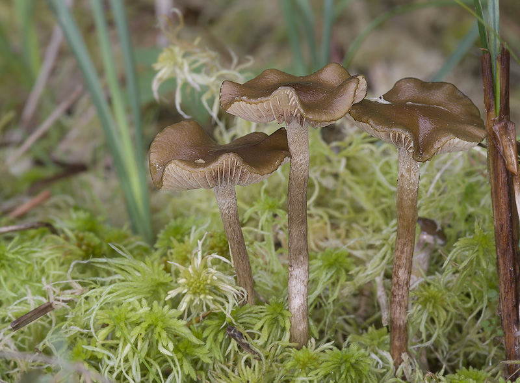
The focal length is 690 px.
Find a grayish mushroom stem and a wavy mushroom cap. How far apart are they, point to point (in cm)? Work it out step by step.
Grayish mushroom stem: at (298, 231), depth ≈ 13.7 cm
Wavy mushroom cap: at (294, 96), depth ≈ 11.9 cm
Difference in the image plane ≈ 2.5 cm
Depth difference = 13.7 - 11.9 = 1.8 cm
Distance = √(difference in the image plane² + depth difference²) = √(2.5² + 1.8²) = 3.1 cm
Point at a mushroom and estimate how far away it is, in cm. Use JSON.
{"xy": [415, 144], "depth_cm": 12.7}
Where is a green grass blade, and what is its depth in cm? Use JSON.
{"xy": [457, 53], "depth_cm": 18.5}
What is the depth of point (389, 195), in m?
0.182
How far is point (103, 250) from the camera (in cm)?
17.3
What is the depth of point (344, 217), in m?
0.182
